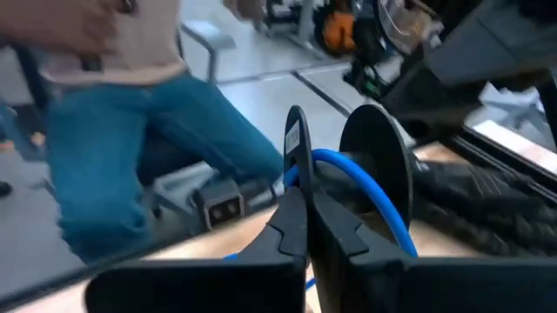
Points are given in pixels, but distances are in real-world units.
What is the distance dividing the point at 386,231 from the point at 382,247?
50 millimetres

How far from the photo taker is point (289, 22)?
333.2cm

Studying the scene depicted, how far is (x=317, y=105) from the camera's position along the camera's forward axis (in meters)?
2.18

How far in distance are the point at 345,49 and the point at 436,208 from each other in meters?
2.86

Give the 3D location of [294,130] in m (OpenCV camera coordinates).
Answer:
(0.008, -0.011, 0.127)

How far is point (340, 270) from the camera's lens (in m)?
0.06

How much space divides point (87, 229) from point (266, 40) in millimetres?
3094

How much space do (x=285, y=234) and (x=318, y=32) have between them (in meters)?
3.38

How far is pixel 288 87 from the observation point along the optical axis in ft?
7.82

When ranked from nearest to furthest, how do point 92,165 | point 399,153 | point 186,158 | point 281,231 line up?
point 281,231 → point 399,153 → point 92,165 → point 186,158

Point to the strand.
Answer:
[377, 196]

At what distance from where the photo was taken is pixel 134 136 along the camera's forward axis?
2.332 feet

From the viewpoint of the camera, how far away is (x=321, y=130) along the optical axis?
1.91 meters

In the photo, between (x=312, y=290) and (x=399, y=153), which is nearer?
(x=399, y=153)

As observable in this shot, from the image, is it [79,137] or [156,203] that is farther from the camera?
[156,203]

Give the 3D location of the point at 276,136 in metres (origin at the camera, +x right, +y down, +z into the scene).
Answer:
(-0.007, -0.119, 1.825)

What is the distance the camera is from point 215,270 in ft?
0.11

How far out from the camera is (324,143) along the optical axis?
5.930 feet
